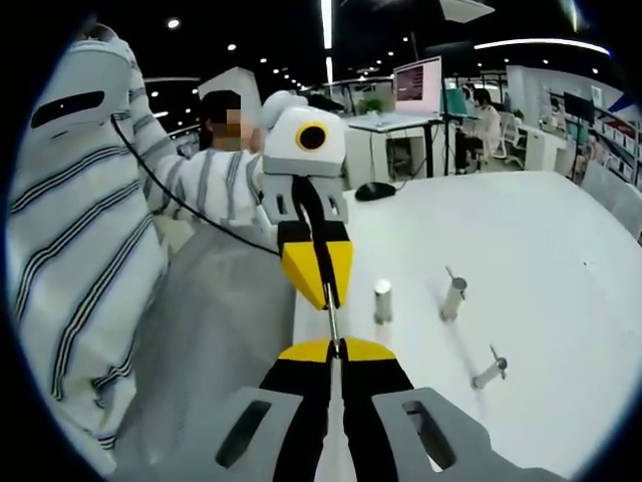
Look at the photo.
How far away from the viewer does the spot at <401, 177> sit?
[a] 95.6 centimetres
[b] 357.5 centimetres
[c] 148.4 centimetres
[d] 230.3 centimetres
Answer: d
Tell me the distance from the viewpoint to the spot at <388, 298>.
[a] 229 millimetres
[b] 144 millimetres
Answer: a
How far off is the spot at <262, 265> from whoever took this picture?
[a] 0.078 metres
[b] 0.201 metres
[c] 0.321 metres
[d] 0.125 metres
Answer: c
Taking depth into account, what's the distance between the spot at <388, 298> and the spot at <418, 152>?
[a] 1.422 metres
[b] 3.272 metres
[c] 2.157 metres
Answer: c
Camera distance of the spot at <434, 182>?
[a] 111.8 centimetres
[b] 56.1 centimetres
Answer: b
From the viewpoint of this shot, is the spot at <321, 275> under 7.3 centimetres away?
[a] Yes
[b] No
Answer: b
